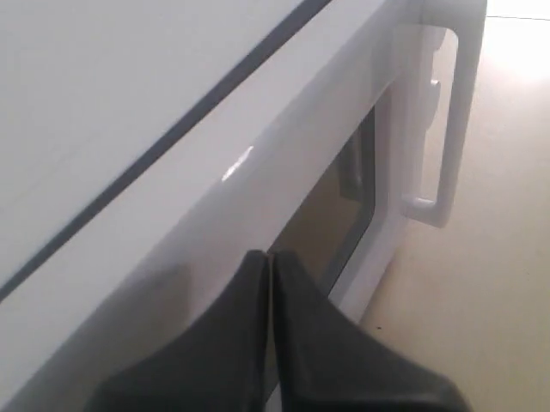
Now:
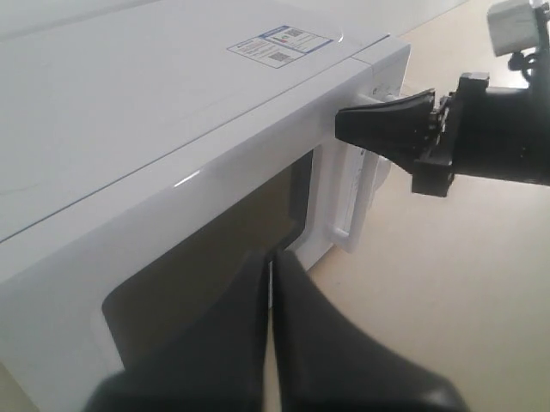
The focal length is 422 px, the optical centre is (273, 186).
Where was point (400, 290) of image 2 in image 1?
[501, 247]
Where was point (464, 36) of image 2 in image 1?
out of view
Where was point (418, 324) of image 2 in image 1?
[544, 287]
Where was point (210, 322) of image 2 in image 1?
on the gripper
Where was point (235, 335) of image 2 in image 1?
on the gripper
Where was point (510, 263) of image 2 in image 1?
out of view
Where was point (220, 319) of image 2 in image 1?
on the gripper
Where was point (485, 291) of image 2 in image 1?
out of view
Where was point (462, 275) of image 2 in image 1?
out of view
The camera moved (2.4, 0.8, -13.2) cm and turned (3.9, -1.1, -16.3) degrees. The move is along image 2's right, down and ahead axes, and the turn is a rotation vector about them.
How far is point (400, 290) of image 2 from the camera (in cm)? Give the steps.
Same point in image 1: (501, 247)
Lens distortion: small
With the camera's turn undone = (501, 247) rotated by (-3.9, 1.1, 16.3) degrees = (484, 342)
Parallax in x = 484 − 400 = 84 px
Pixels from centre = 484 − 273 = 211 px
Depth = (focal length × move right − pixels from centre × move ahead) / parallax = (422 × 2.4 − 211 × (-13.2)) / 84 = (1012.8 − (-2785.2)) / 84 = 3798 / 84 = 45.2 cm
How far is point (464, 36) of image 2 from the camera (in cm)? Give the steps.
Same point in image 1: out of view, so can't triangulate
Depth ≈ 104.1 cm
